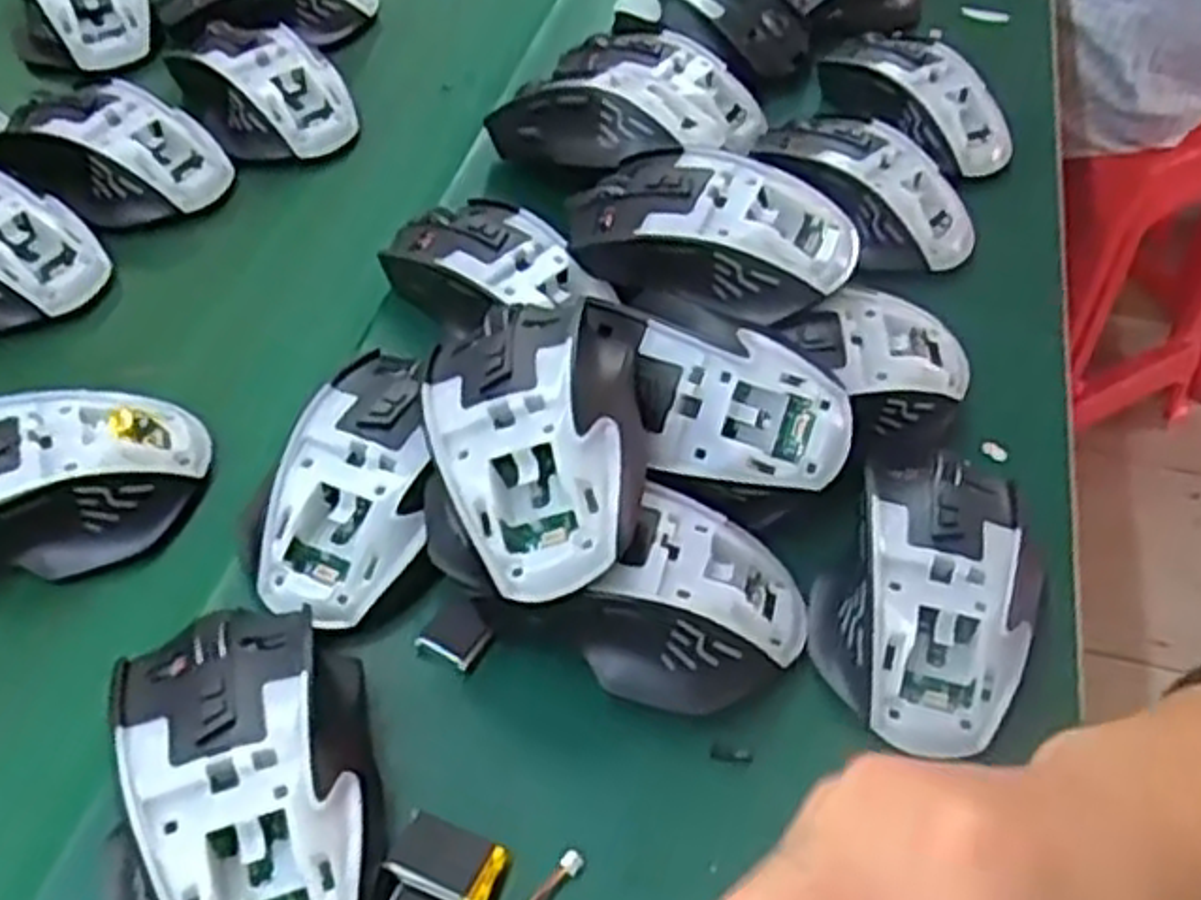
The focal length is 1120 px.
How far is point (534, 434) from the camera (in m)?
0.35
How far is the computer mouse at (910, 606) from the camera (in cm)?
38.2
